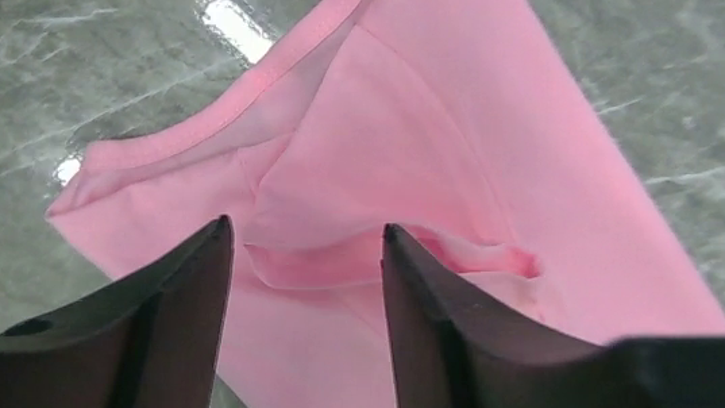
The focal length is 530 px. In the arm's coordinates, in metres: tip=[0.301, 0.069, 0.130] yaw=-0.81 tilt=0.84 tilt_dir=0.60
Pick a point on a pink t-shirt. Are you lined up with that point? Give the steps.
Pink t-shirt: at (420, 106)
Where the gripper would land, going straight down: (275, 193)
Gap right in the picture ~ 0.075 m
Gap up in the picture ~ 0.044 m
Picture right, in the arm's axes = (cos(yaw), sin(yaw)) = (cos(-0.81), sin(-0.81)) = (0.689, -0.724)
Picture up, in the arm's axes = (-sin(yaw), cos(yaw)) = (0.724, 0.689)
Move = gap right * picture right + gap up * picture up = 0.075 * (0.689, -0.724) + 0.044 * (0.724, 0.689) = (0.084, -0.024) m
Target = tip + move = (0.301, 0.069) + (0.084, -0.024) = (0.385, 0.045) m
Distance to move = sqrt(0.084**2 + (-0.024)**2) = 0.087 m
Lined up (within 0.02 m)? 0.087 >= 0.02, so no
